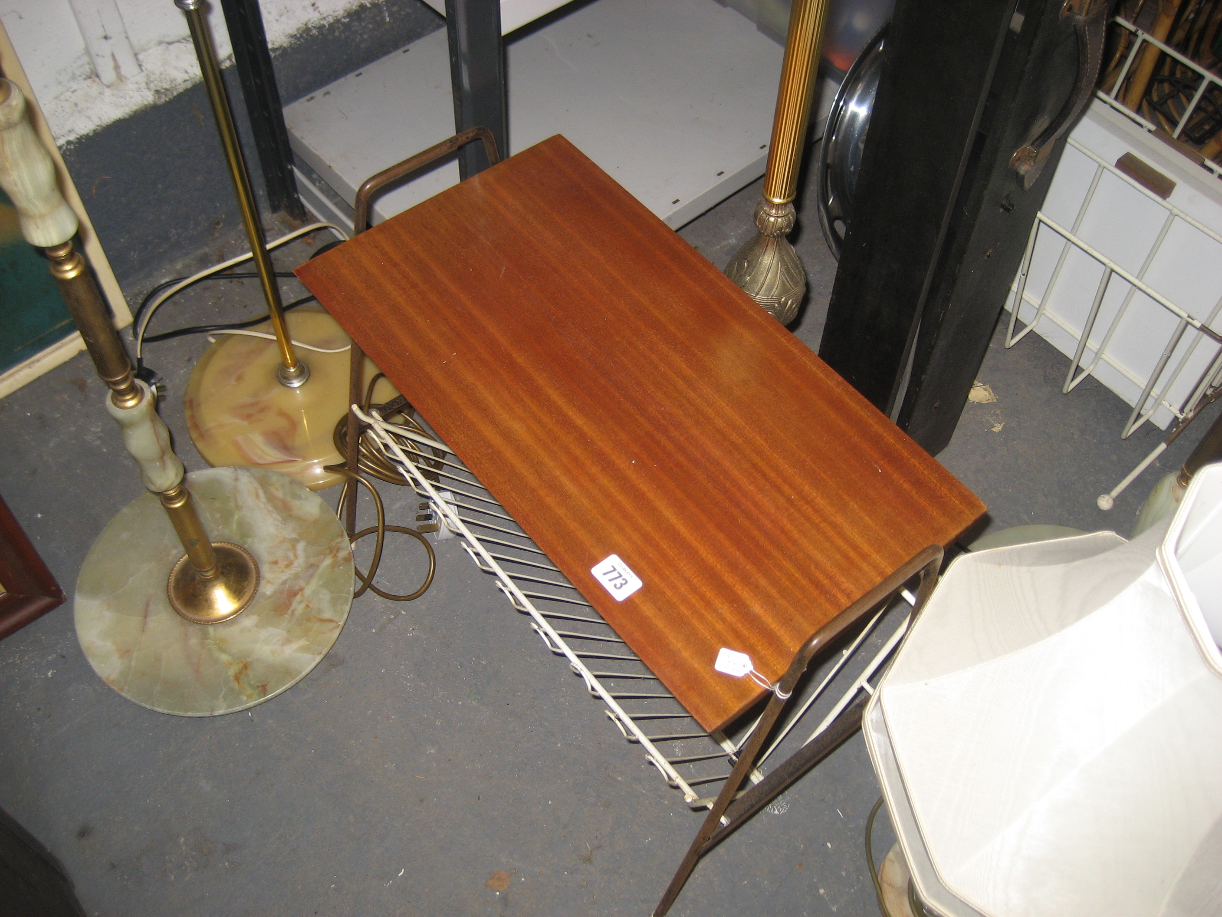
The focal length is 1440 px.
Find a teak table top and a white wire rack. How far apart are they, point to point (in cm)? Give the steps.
Teak table top: pixel (639, 415), depth ≈ 125.4 cm
White wire rack: pixel (602, 642), depth ≈ 162.7 cm
Offset across the image ≈ 24.8 cm
Depth offset = 162.7 − 125.4 = 37.3 cm
Straight-line distance = √(offset across the image² + depth offset²) = √(24.8² + 37.3²) = 44.8 cm
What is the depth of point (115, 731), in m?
1.538
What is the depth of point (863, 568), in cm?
118.6
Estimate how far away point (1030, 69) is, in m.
1.220
